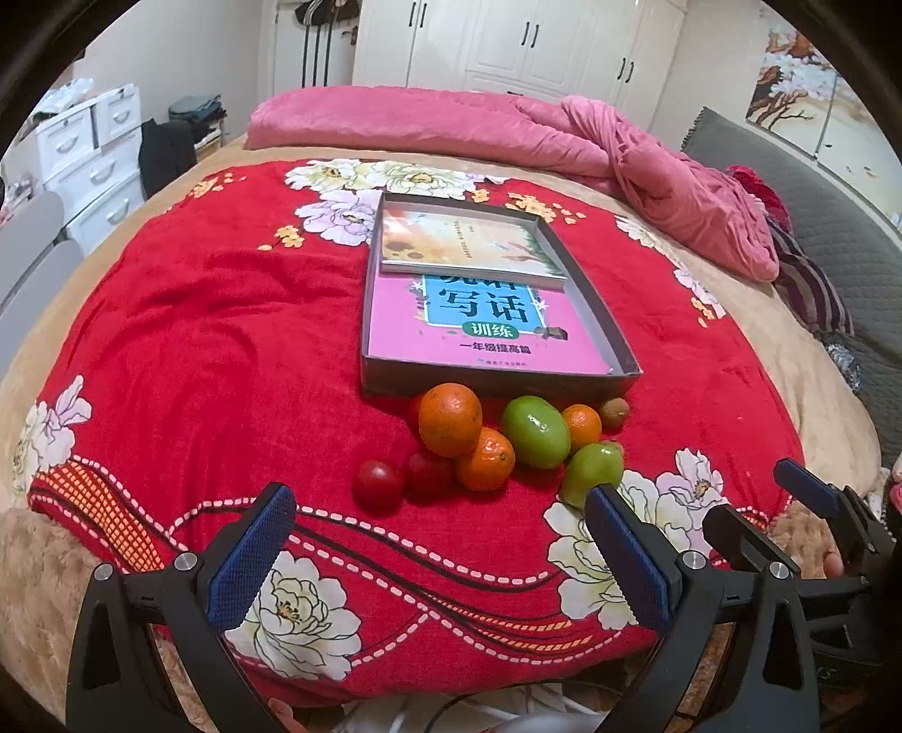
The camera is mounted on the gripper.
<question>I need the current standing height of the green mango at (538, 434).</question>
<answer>26 millimetres.</answer>
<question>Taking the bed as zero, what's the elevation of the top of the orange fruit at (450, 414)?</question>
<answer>47 millimetres.</answer>
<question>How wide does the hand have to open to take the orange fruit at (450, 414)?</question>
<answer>35 millimetres.</answer>
